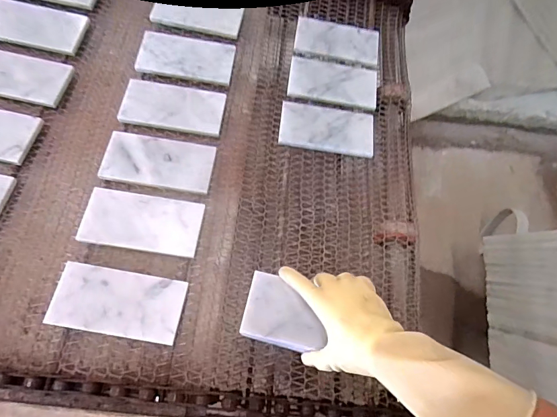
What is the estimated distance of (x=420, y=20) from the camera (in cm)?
177.0

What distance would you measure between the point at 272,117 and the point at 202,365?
409mm

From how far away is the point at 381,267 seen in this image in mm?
567

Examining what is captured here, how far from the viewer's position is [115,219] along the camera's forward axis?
51.8cm

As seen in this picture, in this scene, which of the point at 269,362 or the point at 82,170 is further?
the point at 82,170

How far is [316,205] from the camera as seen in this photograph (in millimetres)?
589

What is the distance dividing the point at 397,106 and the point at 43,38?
2.090ft

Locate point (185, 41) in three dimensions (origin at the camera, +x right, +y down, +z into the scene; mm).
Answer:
(-163, -293, 667)

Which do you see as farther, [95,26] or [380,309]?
[95,26]

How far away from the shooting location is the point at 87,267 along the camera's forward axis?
488mm

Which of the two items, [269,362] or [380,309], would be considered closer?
[380,309]

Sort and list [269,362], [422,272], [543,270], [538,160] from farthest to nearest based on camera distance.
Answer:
[538,160] → [422,272] → [543,270] → [269,362]

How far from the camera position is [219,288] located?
52.6 cm

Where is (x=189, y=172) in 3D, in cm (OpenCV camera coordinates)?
(-13.1, -5.4, 56.0)

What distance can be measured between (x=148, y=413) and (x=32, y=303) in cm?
20.5

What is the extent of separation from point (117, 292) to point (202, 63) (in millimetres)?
406

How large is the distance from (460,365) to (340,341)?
122mm

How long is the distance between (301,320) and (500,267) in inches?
37.50

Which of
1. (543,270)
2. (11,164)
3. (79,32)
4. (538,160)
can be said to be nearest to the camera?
(11,164)

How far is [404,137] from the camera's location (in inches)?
27.45

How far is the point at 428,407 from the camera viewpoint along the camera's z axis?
14.17 inches

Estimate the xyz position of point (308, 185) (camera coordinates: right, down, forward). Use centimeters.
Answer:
(4.9, -3.7, 60.6)

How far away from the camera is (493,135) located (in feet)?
6.598
